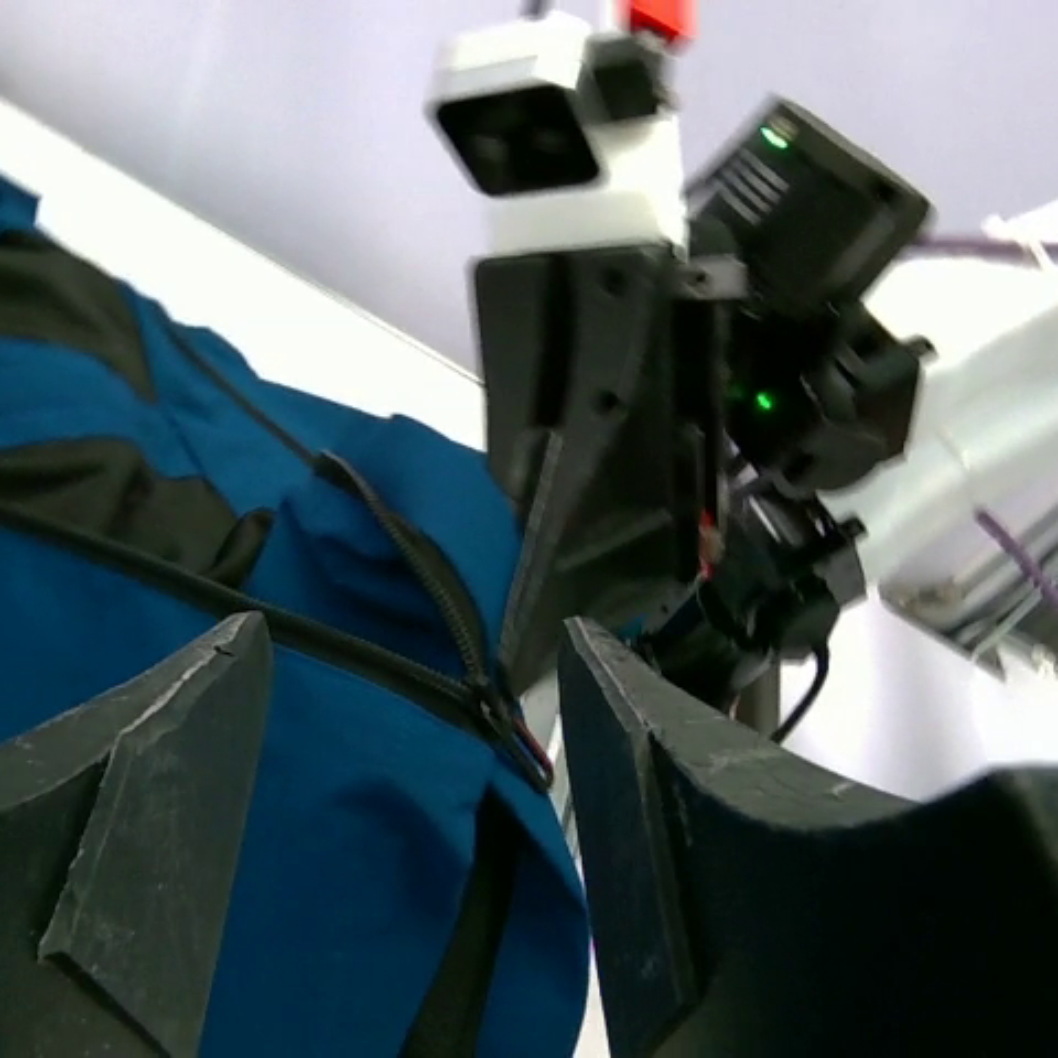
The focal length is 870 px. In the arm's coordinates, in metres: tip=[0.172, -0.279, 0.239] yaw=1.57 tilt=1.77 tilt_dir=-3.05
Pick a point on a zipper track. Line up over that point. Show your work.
Zipper track: pixel (446, 695)
Where the gripper would land: (279, 849)
Error right in the picture ≈ 0.026 m
Error up in the picture ≈ 0.028 m
Picture right, in the arm's axes = (cos(yaw), sin(yaw)) = (cos(1.57), sin(1.57)) = (0.001, 1.000)
Picture up, in the arm's axes = (-sin(yaw), cos(yaw)) = (-1.000, 0.001)
Move = error right × picture right + error up × picture up = 0.026 × (0.001, 1.000) + 0.028 × (-1.000, 0.001) = (-0.028, 0.026) m
Target = tip + move = (0.172, -0.279) + (-0.028, 0.026) = (0.144, -0.253) m
Length of the move = √((-0.028)² + 0.026²) = 0.038 m
Lined up before moving (within 0.02 m)? 0.038 ≥ 0.02, so no
